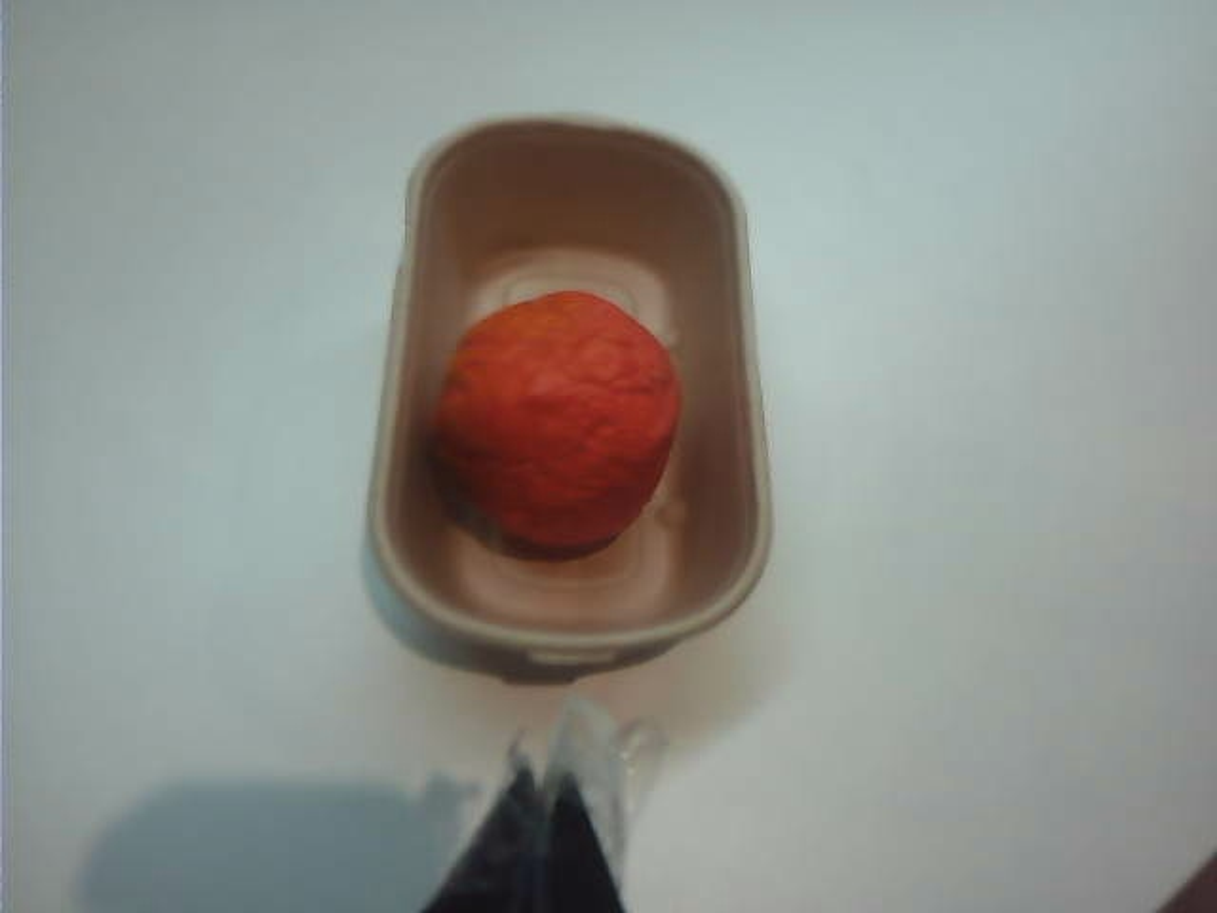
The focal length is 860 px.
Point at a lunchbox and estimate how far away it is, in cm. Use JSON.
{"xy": [525, 208], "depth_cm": 31.8}
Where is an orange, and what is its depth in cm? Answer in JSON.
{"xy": [560, 400], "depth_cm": 23.3}
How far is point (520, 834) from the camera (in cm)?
8.5
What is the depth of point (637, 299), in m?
0.330
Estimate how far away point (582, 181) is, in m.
0.315
